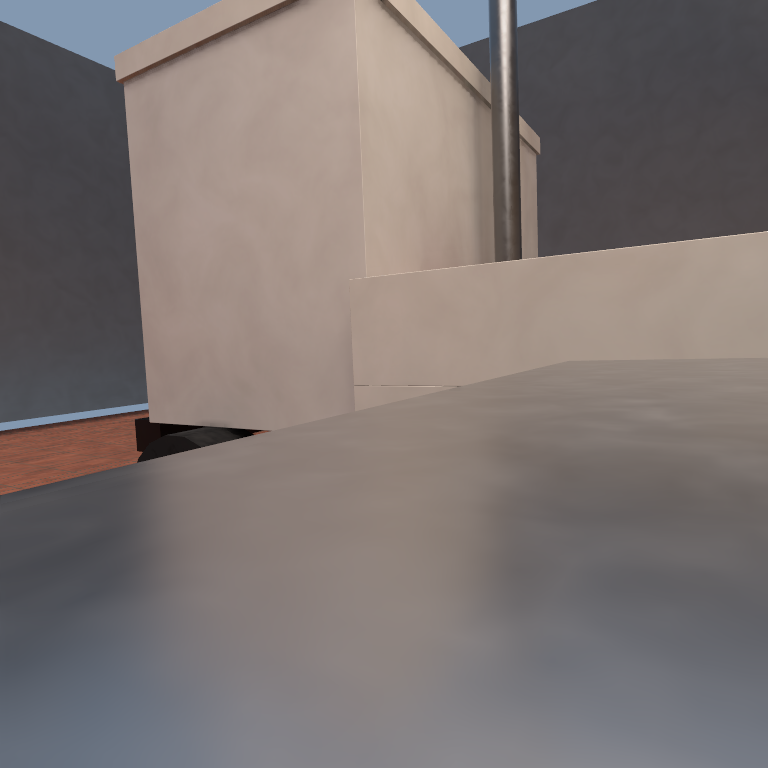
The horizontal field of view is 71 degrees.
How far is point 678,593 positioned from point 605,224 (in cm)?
945.7

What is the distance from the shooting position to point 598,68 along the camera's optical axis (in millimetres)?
8384

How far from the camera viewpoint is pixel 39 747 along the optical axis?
72 mm

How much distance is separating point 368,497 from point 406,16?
214.3 centimetres

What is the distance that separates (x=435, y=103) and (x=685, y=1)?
8.22 meters

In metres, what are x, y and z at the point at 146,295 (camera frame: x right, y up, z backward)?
(-1.001, 0.373, -2.273)

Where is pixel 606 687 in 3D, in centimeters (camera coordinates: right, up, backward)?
(3.3, -4.5, -8.0)

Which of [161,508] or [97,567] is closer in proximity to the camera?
[97,567]

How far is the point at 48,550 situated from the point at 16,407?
10.04 m

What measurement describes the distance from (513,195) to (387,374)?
1234mm

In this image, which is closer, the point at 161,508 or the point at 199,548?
the point at 199,548

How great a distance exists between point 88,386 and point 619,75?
10.03 meters

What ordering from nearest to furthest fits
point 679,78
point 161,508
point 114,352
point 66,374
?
point 161,508 → point 679,78 → point 66,374 → point 114,352

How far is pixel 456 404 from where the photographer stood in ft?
1.39

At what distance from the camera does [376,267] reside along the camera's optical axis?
175.3 cm

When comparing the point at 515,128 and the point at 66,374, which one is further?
the point at 66,374

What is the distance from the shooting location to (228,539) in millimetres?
147

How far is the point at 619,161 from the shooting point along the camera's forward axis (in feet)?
27.39

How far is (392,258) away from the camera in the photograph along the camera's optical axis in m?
1.84

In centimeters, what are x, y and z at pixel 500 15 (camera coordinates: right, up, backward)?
(49.4, 156.3, -228.8)

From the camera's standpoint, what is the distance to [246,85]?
1887 mm

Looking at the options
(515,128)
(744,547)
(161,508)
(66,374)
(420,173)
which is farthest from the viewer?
(66,374)

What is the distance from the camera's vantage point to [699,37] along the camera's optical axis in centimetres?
767.9
